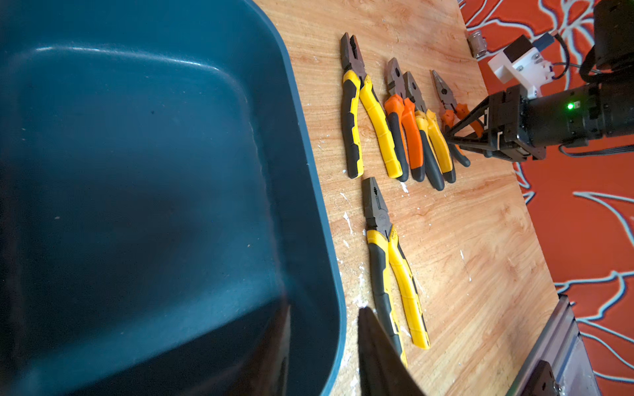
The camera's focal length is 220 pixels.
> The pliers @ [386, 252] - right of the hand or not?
Yes.
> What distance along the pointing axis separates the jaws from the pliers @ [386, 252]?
Approx. 115 mm.
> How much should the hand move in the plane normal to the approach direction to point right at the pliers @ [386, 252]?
Right 69 mm / down 65 mm.
